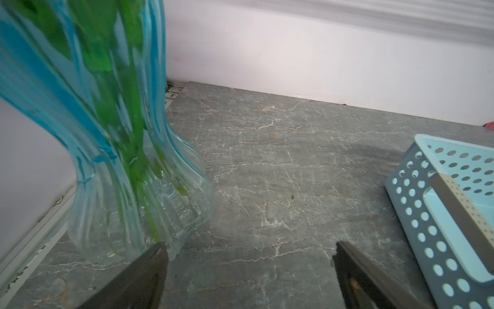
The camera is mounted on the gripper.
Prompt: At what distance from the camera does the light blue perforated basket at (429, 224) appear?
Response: 18.2 cm.

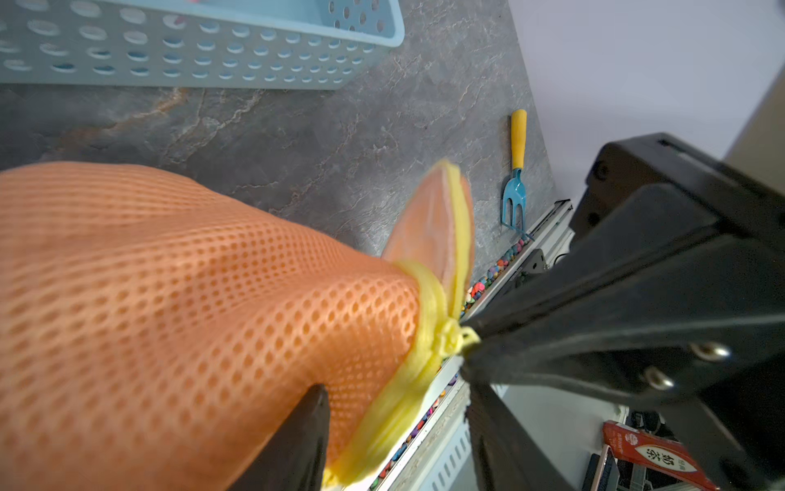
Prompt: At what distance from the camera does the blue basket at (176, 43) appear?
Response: 14.4 cm.

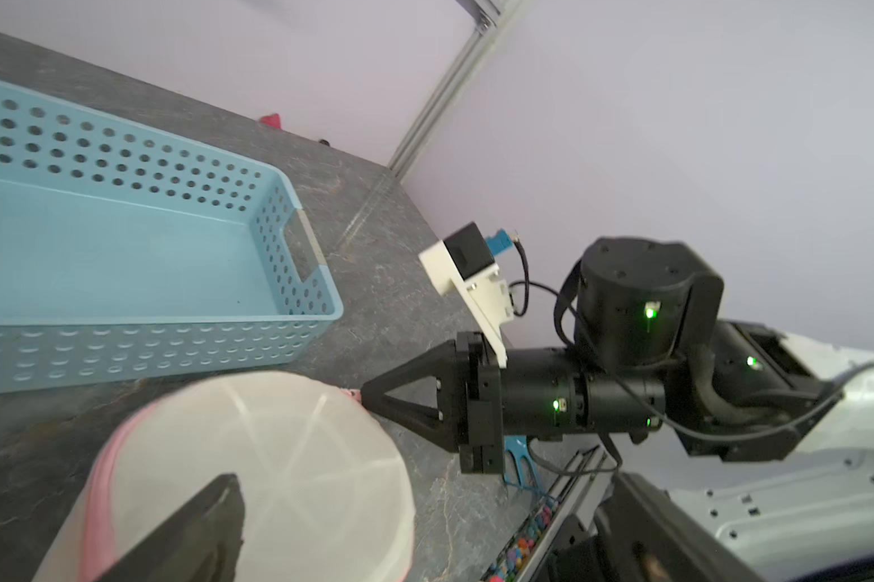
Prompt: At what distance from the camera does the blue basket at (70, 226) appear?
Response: 33.1 cm.

